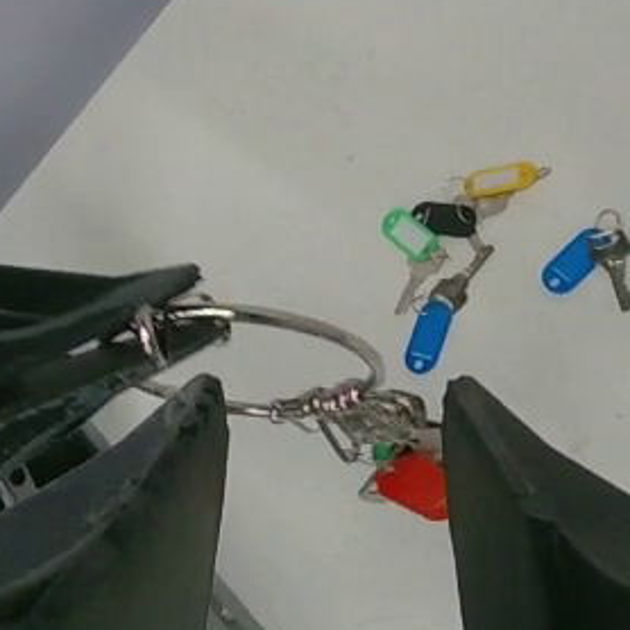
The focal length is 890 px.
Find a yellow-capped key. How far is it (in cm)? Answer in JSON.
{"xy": [513, 177], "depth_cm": 57.2}
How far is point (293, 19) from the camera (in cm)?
73.1
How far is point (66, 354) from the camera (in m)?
0.221
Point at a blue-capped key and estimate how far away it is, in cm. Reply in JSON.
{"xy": [574, 261], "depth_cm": 53.0}
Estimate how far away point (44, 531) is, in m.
0.080
